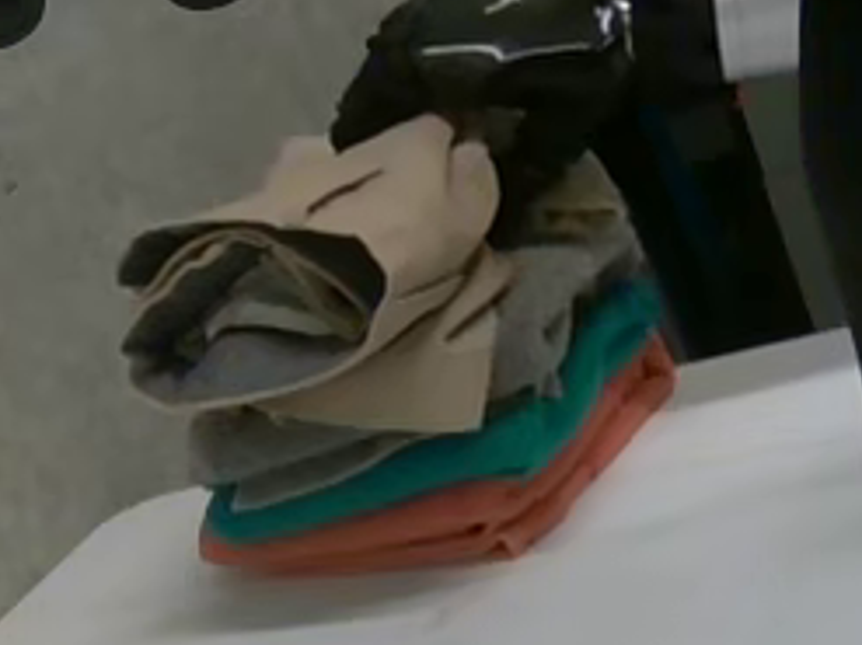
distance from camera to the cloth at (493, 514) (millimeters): 638
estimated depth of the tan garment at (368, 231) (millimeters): 568
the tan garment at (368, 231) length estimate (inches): 7.1
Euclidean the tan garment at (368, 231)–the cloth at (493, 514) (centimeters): 15.1
